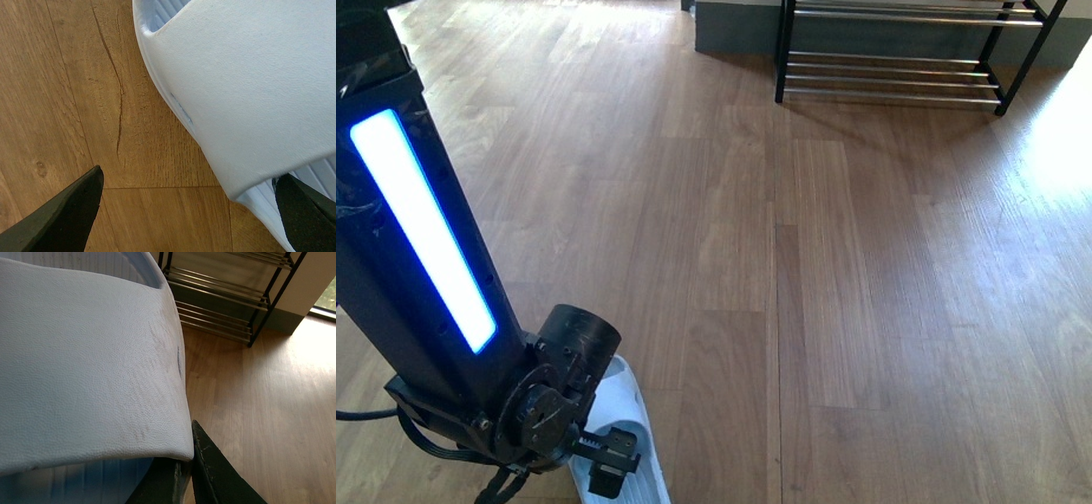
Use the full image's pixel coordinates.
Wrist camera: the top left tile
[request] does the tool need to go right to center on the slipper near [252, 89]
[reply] yes
